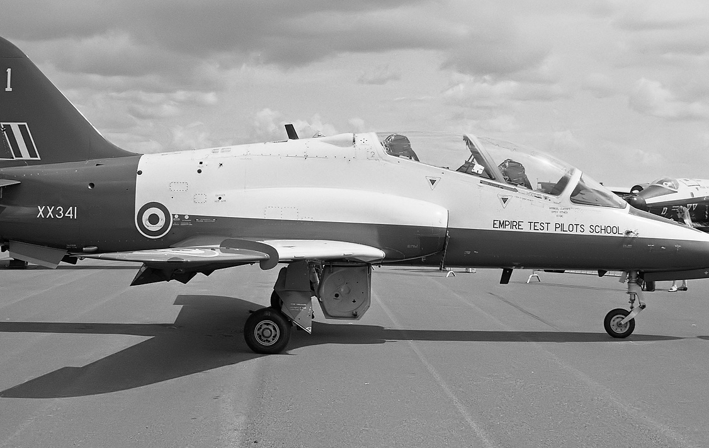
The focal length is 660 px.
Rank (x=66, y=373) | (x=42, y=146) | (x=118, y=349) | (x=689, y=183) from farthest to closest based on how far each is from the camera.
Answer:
(x=689, y=183), (x=42, y=146), (x=118, y=349), (x=66, y=373)

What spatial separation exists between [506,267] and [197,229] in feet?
13.6

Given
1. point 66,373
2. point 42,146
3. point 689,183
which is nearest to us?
point 66,373

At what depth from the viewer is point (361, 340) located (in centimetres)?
853

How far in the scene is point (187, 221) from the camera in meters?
8.54

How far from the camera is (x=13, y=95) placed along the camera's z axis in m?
9.05

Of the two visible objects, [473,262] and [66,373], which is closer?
[66,373]

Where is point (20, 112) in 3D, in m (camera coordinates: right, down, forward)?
(-4.71, -1.57, 9.05)

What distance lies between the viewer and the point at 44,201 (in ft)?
28.0

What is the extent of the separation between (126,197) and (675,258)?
7230 mm

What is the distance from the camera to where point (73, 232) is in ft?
27.9

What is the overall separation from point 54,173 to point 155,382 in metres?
3.97

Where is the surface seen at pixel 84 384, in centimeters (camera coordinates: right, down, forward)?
(-247, 147, 597)

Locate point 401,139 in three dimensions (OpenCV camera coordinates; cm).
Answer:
(63, -114, 896)

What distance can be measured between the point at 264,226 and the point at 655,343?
527cm

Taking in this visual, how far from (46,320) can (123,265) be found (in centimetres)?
1012

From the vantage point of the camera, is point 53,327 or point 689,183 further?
point 689,183

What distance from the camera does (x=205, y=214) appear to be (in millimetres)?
8549

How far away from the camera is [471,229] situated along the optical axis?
8709mm

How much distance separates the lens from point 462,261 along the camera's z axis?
8862mm

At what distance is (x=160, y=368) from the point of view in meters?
6.70

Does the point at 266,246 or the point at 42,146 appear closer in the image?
the point at 266,246

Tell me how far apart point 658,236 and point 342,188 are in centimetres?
418
